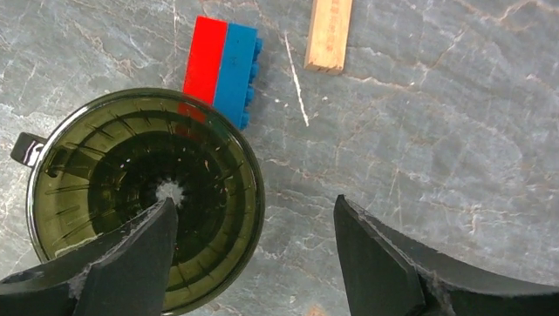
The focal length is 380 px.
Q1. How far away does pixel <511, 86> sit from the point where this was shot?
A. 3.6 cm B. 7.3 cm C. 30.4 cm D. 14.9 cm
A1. C

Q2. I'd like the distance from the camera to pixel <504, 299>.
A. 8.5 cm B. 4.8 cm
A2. B

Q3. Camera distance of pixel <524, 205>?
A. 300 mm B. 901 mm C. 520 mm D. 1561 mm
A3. A

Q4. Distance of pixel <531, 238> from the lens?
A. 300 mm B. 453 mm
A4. A

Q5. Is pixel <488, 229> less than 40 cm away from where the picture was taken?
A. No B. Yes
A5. B

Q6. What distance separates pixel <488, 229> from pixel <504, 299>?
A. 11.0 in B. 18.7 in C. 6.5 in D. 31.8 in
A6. A

